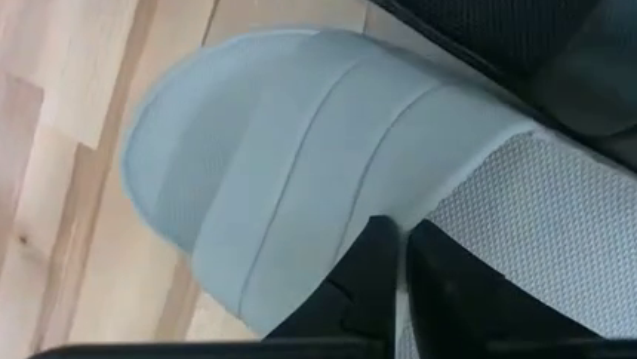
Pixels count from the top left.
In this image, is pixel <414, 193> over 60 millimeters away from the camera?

Yes

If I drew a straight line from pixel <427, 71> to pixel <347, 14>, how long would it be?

114 millimeters

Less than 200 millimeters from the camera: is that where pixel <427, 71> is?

Yes

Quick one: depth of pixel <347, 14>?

228 millimeters

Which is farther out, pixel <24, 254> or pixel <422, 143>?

Pixel <24, 254>

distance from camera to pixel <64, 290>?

311 millimeters

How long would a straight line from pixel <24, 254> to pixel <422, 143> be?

294 millimeters

